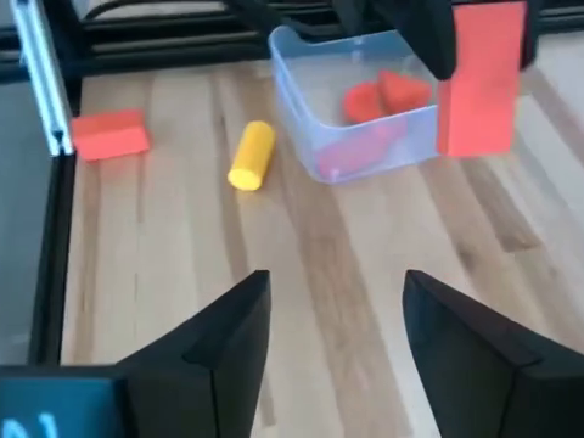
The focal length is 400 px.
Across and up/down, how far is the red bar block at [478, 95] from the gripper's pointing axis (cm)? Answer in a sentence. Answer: It's 6.2 cm right and 4.7 cm up in the gripper's frame.
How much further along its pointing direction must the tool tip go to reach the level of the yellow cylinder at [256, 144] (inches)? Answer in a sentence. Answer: The fingertips would draw level with the yellow cylinder at [256, 144] after a forward move of 10.5 in.
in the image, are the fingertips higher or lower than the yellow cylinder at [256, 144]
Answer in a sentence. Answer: In the image, the fingertips appear lower than the yellow cylinder at [256, 144].
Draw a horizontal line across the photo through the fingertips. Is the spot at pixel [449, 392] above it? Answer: No.
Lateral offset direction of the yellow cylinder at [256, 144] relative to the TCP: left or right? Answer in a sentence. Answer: To bring the tool in line with the yellow cylinder at [256, 144], nudge it left.
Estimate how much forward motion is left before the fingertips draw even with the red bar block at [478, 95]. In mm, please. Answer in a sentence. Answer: The approach depth from the fingertips to the red bar block at [478, 95] is about 72 mm.
